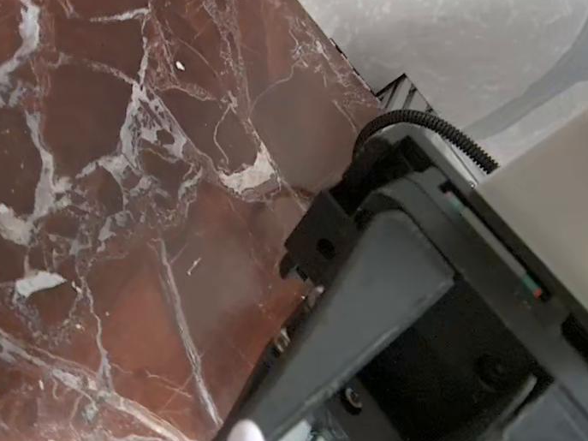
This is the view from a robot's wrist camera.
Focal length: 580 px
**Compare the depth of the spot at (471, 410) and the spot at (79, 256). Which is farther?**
the spot at (79, 256)

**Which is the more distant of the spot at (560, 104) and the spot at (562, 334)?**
the spot at (560, 104)

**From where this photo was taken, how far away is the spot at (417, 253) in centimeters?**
12.9 cm

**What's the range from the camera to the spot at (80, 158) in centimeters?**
34.0 cm

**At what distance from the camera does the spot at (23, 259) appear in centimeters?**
29.3 cm

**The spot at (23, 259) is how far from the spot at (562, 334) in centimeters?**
25.8 cm

